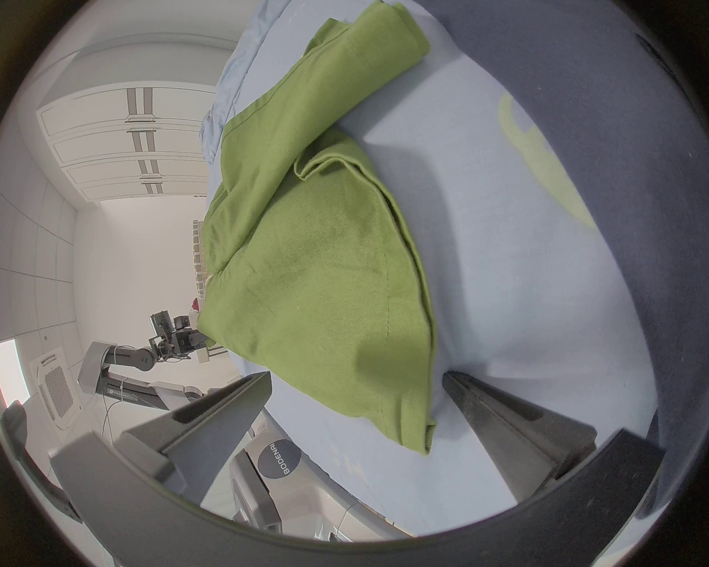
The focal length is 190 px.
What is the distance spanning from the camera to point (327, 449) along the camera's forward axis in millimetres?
148

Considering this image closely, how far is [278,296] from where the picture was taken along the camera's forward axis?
0.142 m

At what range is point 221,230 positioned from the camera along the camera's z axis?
7.09 inches

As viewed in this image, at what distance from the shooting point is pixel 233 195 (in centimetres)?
15.3

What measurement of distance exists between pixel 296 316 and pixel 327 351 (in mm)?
34

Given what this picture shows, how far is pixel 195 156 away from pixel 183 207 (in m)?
1.374

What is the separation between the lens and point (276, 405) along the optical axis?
0.829 ft

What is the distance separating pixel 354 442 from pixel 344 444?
1.7 centimetres

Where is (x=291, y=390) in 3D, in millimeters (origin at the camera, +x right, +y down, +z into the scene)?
(-68, 116, 187)

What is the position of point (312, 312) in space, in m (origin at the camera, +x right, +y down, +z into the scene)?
(-0.027, 0.019, 0.122)

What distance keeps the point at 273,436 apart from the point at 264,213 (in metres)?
0.365

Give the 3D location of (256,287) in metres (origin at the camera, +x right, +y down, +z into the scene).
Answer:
(-0.087, 0.003, 0.159)

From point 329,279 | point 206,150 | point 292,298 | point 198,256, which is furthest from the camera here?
point 206,150

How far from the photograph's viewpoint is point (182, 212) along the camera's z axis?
6.770 ft

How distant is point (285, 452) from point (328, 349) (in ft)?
0.905

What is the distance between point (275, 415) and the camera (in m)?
0.267

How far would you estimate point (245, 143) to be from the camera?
0.140 metres

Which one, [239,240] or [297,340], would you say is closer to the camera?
[297,340]

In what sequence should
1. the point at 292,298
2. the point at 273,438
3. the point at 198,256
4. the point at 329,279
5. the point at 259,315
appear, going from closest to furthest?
the point at 329,279
the point at 292,298
the point at 259,315
the point at 273,438
the point at 198,256

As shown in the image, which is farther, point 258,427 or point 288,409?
point 258,427

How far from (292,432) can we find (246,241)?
254 mm

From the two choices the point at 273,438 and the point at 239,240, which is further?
the point at 273,438

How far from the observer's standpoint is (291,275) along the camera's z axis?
12.9 cm
